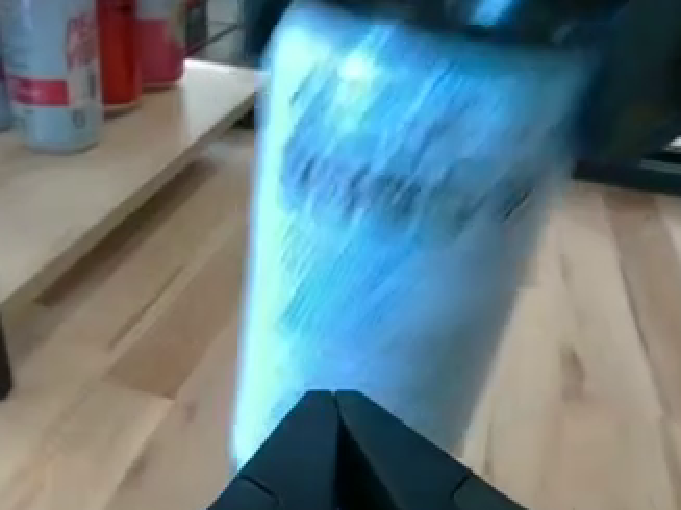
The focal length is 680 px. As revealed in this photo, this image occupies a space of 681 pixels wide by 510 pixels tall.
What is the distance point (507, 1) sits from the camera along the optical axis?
10.6 cm

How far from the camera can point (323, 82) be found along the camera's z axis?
107mm

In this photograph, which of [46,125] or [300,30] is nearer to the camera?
[300,30]

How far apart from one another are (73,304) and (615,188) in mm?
452

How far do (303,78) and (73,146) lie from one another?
14.14 inches

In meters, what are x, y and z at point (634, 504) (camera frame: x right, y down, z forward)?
(0.122, 0.104, 0.285)

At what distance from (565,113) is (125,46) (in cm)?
44.5

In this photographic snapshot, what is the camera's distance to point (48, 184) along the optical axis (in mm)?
386

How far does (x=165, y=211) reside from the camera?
0.473m

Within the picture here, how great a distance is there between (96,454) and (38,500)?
0.031 metres

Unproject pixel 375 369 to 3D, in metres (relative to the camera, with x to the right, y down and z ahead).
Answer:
(0.006, 0.021, 0.121)

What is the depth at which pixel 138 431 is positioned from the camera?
0.284 m

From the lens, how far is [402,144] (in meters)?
0.106

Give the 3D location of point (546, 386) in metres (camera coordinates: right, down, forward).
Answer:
(0.103, 0.067, 0.348)

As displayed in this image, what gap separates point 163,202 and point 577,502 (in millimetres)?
334

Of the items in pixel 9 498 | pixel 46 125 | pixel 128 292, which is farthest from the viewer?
pixel 46 125

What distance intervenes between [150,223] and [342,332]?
0.359 m

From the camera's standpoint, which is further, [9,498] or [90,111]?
[90,111]

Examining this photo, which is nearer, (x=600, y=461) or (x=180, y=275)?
(x=600, y=461)

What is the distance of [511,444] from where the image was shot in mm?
308

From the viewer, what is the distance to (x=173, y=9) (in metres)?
0.532

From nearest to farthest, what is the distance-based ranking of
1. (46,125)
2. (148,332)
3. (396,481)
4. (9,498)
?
(396,481)
(9,498)
(148,332)
(46,125)

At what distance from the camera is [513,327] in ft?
1.287
